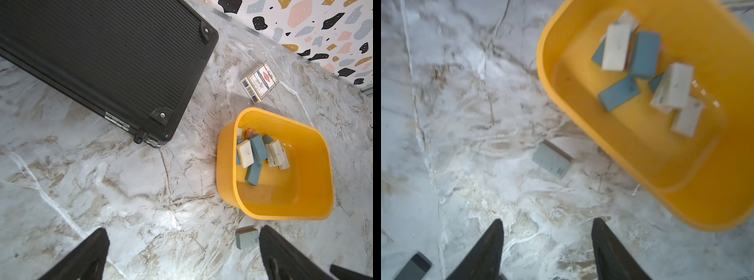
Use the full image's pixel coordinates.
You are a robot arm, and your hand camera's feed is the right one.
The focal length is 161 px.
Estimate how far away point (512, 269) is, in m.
0.20
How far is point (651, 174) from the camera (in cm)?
20.3
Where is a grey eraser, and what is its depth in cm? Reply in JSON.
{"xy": [552, 160], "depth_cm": 19.6}
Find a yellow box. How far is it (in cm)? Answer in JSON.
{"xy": [633, 152], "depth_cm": 20.4}
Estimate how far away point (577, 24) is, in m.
0.19
